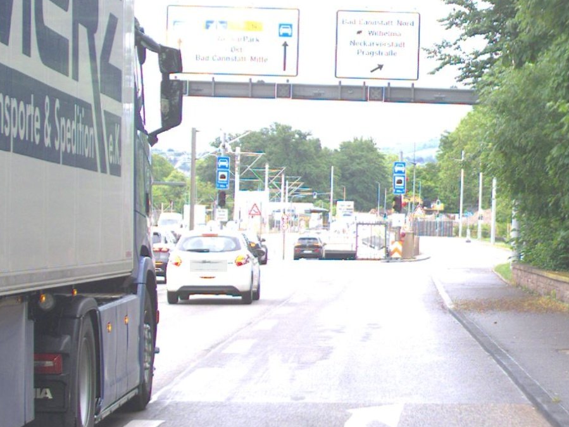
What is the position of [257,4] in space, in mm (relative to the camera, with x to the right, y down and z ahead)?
(-814, -6388, 67153)

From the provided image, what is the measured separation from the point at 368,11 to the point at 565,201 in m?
21.8

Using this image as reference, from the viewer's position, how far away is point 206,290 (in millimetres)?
42633

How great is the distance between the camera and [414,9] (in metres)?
66.9

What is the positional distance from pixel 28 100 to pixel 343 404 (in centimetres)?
774

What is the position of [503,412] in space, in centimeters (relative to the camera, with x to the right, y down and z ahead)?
(180, 163, 1777)

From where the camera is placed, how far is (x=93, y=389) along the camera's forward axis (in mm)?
13814

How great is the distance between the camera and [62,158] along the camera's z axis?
1197 centimetres

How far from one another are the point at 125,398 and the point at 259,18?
2073 inches

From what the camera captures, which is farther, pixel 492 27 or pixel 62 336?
pixel 492 27

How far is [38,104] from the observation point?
37.5ft

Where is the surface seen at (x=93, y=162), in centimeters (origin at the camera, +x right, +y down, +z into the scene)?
(-115, -31, 1322)

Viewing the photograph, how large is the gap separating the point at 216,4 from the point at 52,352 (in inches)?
2160

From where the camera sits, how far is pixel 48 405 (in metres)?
12.8

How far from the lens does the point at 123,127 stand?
574 inches

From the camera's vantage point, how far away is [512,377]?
2168 cm

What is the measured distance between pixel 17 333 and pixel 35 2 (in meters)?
1.68

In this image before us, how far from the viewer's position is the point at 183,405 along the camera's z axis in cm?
1817

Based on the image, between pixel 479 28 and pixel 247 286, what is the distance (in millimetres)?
14291
